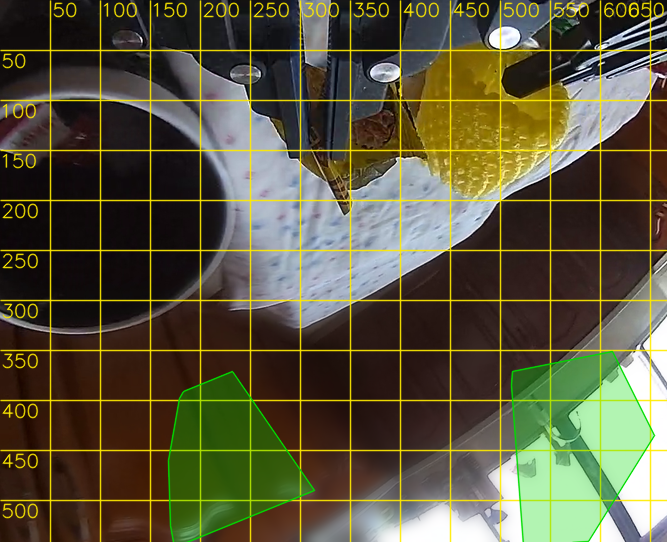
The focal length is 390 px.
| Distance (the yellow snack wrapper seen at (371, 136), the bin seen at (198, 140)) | 10 cm |
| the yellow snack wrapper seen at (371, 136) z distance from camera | 13 cm |
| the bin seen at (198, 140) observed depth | 18 cm |
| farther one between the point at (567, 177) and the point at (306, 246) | The point at (567, 177) |
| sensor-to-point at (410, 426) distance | 147 cm |
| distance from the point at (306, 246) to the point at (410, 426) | 133 cm |
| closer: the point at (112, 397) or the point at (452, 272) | The point at (112, 397) |
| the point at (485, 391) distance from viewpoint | 141 cm |
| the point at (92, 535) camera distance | 32 cm |
